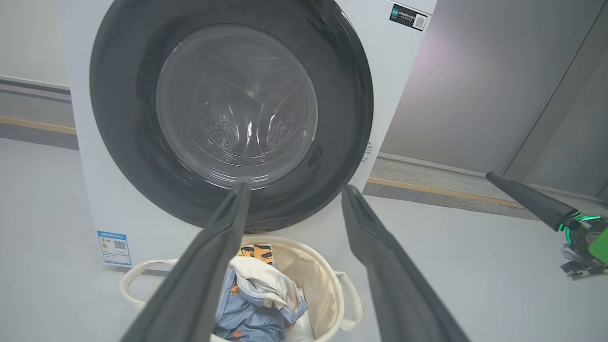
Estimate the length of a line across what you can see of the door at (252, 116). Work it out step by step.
True span ~ 47.5 cm
Edges: (94, 116), (372, 116)
Apparent span = 372 - 94 = 278 px
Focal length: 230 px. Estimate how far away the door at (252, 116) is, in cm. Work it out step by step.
Distance from the camera = focal length * true span / apparent span = 230 * 47.5 / 278 = 39.3 cm
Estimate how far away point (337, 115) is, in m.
0.418
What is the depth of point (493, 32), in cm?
121.4
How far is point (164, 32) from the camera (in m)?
0.361
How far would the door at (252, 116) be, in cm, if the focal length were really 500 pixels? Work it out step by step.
Distance from the camera = focal length * true span / apparent span = 500 * 47.5 / 278 = 85.4 cm
